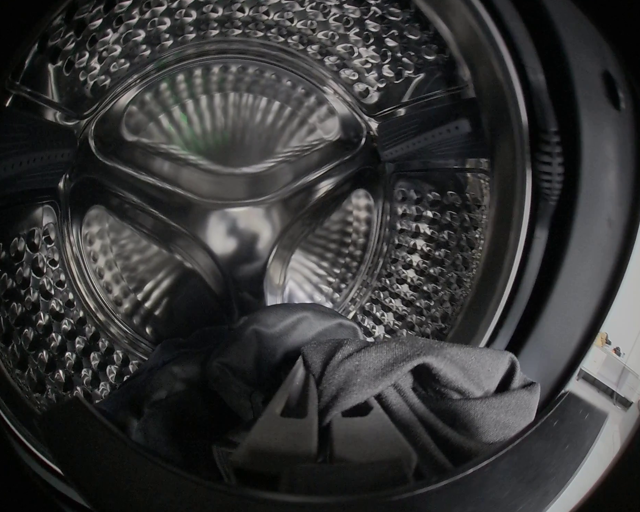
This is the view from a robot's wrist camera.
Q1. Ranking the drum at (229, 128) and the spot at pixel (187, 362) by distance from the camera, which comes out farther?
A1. The drum at (229, 128), it's more distant.

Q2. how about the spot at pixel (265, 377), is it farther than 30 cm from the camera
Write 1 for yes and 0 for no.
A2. 0

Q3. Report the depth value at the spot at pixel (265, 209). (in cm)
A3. Its depth is about 20.3 cm.

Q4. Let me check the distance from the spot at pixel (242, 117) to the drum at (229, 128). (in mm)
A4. Roughly 24 mm.

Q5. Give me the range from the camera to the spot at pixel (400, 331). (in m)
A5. Close to 0.264 m.

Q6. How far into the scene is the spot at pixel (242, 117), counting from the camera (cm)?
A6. 17.6 cm or so.

